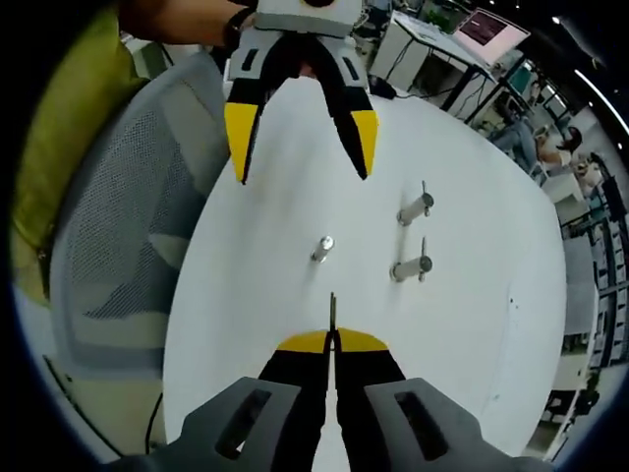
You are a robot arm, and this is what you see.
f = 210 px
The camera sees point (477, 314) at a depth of 27.0 cm.
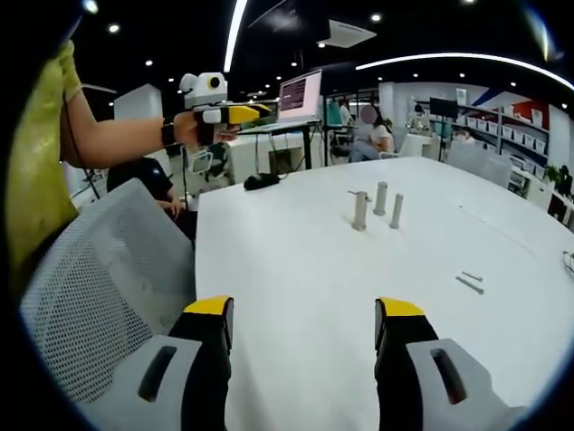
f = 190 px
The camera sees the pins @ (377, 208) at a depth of 35.0 cm.
